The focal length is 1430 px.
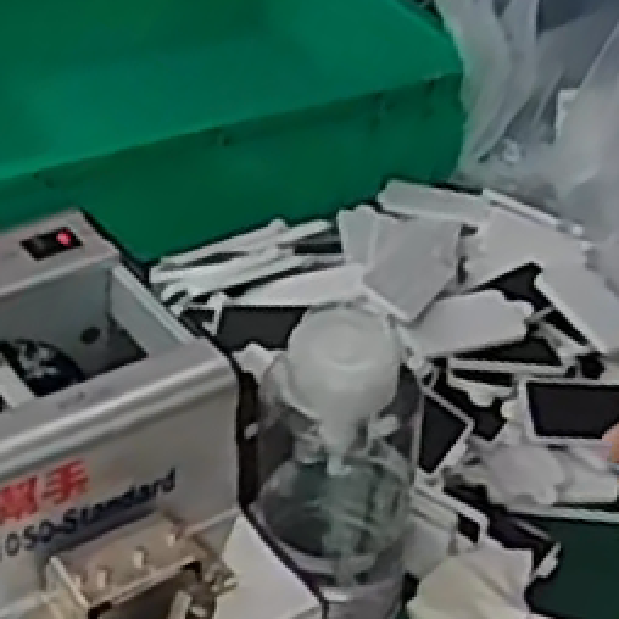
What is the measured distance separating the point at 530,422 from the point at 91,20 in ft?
1.441

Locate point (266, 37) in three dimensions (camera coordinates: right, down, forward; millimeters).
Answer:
(-28, -179, 951)

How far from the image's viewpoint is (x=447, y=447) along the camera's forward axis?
2.042ft

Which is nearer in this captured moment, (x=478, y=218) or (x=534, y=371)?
(x=534, y=371)

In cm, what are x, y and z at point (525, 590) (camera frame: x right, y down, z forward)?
(8.8, 11.5, 58.3)

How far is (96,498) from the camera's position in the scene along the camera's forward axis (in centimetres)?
47.6

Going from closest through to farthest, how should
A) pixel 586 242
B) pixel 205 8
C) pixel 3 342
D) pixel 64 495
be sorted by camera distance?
1. pixel 64 495
2. pixel 3 342
3. pixel 586 242
4. pixel 205 8

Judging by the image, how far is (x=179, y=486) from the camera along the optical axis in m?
0.509

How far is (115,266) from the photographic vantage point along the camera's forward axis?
53.7 cm

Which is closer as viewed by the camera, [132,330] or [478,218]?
[132,330]

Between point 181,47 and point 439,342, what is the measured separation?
37.4 cm

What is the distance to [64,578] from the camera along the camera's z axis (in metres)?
0.462

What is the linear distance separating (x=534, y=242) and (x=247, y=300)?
0.169 m

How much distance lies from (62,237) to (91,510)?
115 mm

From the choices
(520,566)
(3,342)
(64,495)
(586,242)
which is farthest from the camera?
(586,242)

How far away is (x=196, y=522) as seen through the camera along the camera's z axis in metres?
0.518

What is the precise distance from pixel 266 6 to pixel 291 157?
0.210 metres

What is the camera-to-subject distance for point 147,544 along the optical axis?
47.3cm

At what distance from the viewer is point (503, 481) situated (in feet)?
2.088

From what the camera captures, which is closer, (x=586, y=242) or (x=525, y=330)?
(x=525, y=330)

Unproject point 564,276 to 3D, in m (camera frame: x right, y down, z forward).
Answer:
(0.128, -0.016, 0.724)

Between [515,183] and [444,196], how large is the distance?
4.1 cm

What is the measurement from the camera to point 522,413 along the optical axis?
2.129 feet
